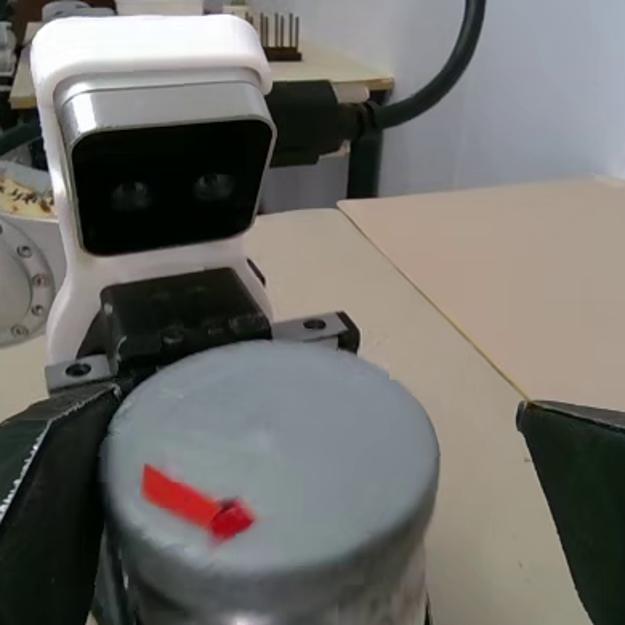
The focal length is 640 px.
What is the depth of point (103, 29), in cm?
11.7
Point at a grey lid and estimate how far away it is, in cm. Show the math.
Position in the image: (298, 430)
Edge pixels: (103, 475), (436, 475)
Size in the image = 436 - 103 = 333 px
Actual size ≈ 4.4 cm
Distance = focal length · actual size / size in the image = 640 · 4.4 / 333 = 8.5 cm
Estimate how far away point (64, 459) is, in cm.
7.6
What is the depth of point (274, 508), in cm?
7.8
